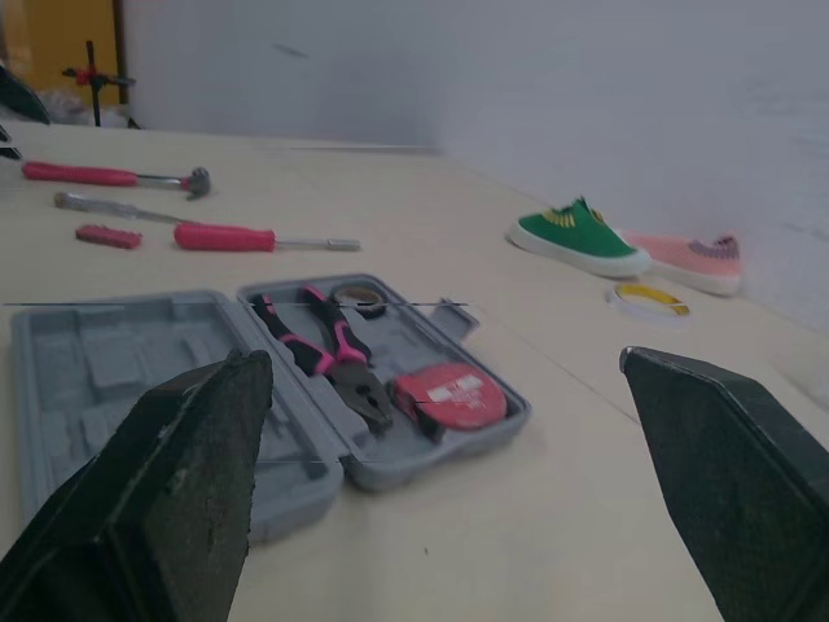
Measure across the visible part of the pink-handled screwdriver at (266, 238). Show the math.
Actual size ≈ 17.2 cm
Edge pixels: (174, 235), (359, 242)
Size in pixels = √((359 − 174)² + (242 − 235)²) = 185 px
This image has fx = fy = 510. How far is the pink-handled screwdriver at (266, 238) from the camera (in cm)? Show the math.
Depth = focal length × actual size ÷ size in pixels = 510 × 17.2 ÷ 185 = 47.4 cm
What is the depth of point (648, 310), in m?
0.52
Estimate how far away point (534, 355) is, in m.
0.40
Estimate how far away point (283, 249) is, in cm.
49.0
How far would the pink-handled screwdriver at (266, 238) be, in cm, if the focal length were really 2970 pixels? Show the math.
Depth = focal length × actual size ÷ size in pixels = 2970 × 17.2 ÷ 185 = 276.1 cm
